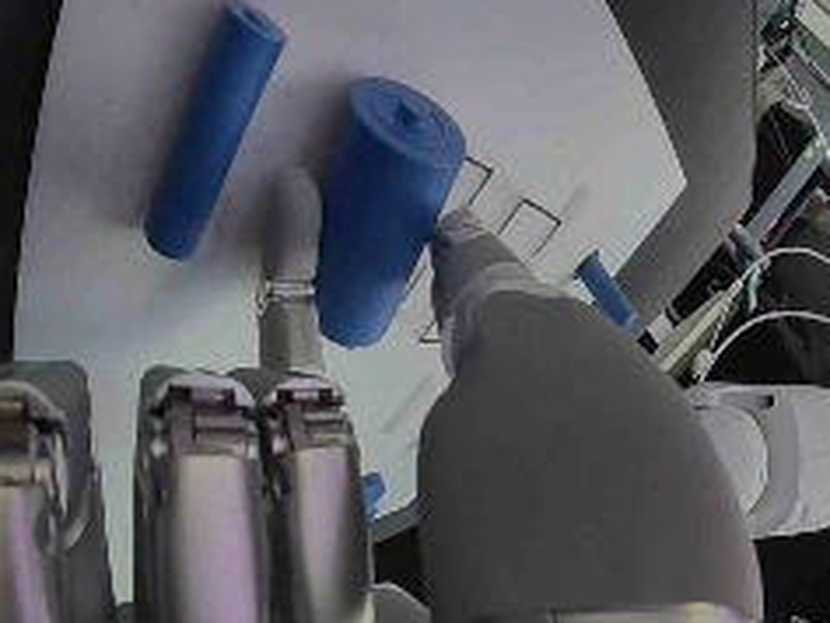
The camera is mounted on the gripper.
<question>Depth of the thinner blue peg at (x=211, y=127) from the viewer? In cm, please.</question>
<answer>9.3 centimeters</answer>
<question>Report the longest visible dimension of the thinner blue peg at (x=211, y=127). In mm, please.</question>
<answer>50 millimeters</answer>
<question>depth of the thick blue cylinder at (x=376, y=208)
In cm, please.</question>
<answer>11.5 centimeters</answer>
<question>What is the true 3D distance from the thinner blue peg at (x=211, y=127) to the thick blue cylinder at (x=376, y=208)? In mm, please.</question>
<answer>43 millimeters</answer>
